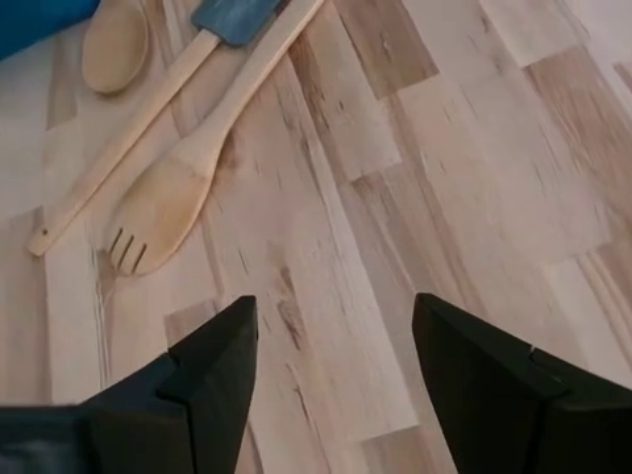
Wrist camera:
Q: Guess how far point <8, 66> is from the lens. Give it in m. Digits only.
A: 0.392
Q: Guess how far point <461, 165> is from the lens. Give it in m. Digits only.
A: 0.257
Q: Guess how far point <439, 453> is from the lens. Give it in m. Digits only.
A: 0.214
Q: Guess how far point <245, 33> is from the lens. Give it in m. Digits only.
A: 0.324
